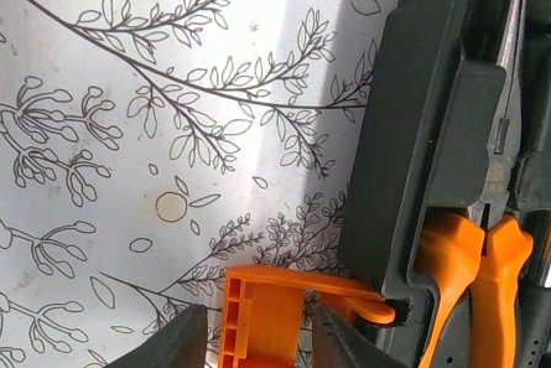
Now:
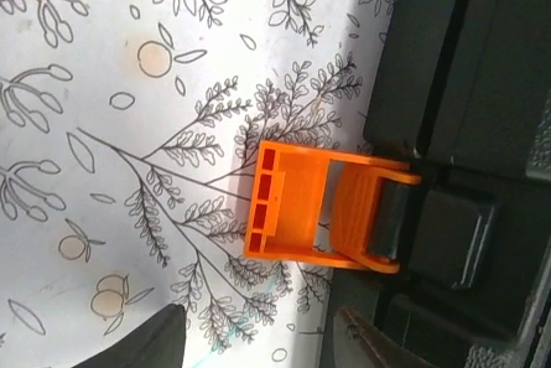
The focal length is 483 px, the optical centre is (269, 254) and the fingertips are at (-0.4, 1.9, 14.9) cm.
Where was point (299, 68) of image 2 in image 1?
[310, 200]
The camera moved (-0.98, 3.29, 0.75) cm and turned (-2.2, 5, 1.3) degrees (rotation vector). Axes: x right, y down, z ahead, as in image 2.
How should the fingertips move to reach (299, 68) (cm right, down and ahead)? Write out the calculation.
Match in image 1: (310, 200)
Lens distortion: small
Without the rotation = (310, 200) rotated by (2.2, -5, -1.3) degrees = (266, 181)
Parallax in y = 181 - 68 = 113 px
Pixels from centre = 181 - 254 = -73 px
Depth = (focal length × move down - pixels from centre × move ahead) / parallax = (483 × 3.29 - (-73) × 0.75) / 113 = (1589.07 - (-54.75)) / 113 = 1643.82 / 113 = 14.5 cm
Right of the camera = (x - centre x) × depth / focal length = (299 - 269) × 14.5 / 483 = 0.9 cm
Down from the camera = (y - centre y) × depth / focal length = (68 - 254) × 14.5 / 483 = -5.6 cm
From the fingertips = (right, down, depth) - fingertips = (0.9, -5.6, 14.5) - (-0.4, 1.9, 14.9) = (1.3, -7.5, -0.4) cm
Would the fingertips close on that exact spot? no
